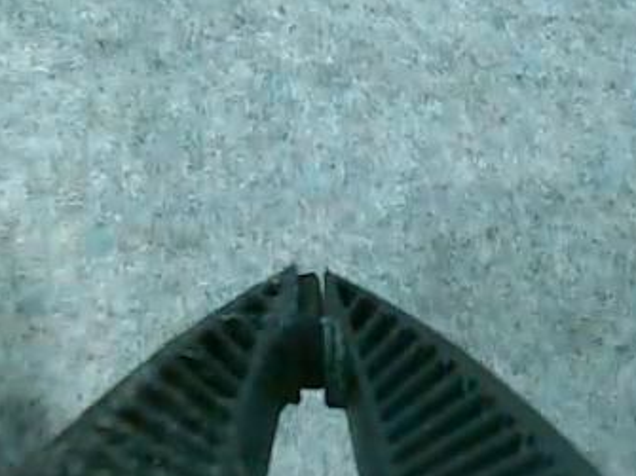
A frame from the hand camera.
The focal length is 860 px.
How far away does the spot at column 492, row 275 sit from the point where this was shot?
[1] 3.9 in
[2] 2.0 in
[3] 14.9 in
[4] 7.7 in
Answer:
[4] 7.7 in
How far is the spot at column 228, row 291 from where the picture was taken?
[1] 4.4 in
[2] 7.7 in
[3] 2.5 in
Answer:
[2] 7.7 in
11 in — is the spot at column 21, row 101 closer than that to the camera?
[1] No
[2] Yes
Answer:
[2] Yes
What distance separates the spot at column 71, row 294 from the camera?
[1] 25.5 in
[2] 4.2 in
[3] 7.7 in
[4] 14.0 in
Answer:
[3] 7.7 in
